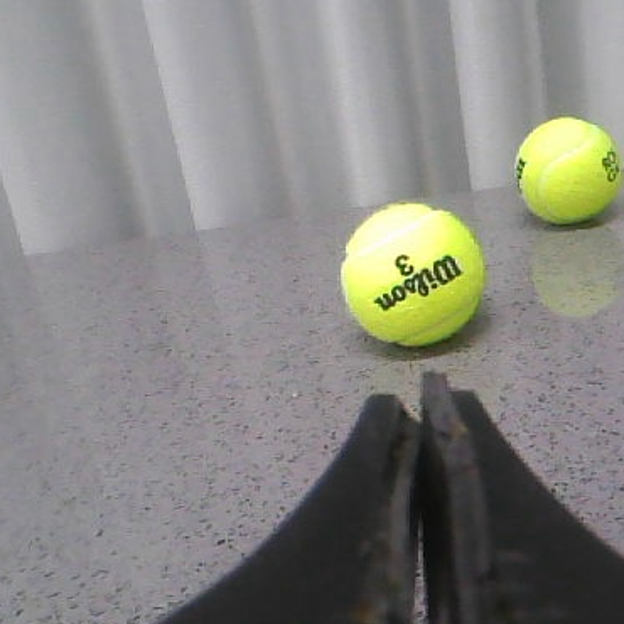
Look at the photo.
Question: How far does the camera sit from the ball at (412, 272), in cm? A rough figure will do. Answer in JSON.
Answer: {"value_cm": 37}

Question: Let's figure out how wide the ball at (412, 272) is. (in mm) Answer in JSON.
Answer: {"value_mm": 64}

